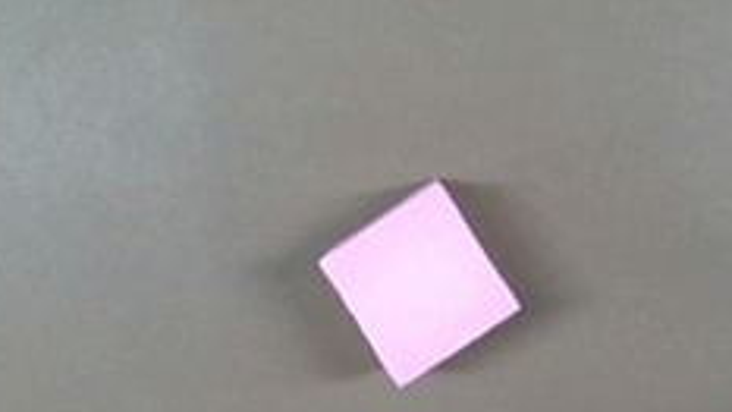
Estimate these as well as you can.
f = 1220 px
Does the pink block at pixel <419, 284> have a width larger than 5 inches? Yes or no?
no
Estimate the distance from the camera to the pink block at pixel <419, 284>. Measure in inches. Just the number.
19.5
